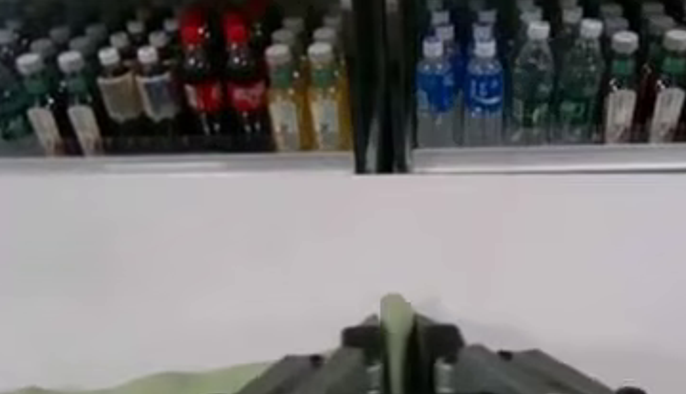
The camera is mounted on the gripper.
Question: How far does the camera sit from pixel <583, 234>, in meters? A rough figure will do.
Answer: It's roughly 0.27 m from the lens.

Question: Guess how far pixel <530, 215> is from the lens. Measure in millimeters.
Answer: 281 mm, roughly.

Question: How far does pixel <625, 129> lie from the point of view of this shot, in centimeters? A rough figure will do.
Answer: Estimated at 101 cm.

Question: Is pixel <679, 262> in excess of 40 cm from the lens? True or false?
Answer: False

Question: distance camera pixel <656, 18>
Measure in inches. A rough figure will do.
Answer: It's 40 in away.

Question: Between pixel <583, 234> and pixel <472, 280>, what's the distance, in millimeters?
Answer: Straight line: 56 mm.

